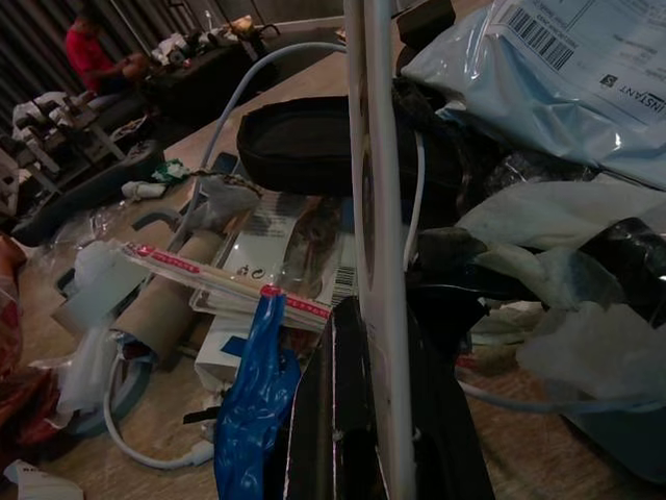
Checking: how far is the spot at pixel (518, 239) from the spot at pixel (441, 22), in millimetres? ~198 millimetres
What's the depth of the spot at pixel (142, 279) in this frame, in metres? ~0.32 metres
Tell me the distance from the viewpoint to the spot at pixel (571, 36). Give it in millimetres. ~200 millimetres
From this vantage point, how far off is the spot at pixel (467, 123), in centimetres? ~22 centimetres
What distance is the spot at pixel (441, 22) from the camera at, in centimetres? ~25 centimetres
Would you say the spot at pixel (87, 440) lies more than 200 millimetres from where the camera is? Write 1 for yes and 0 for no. 1
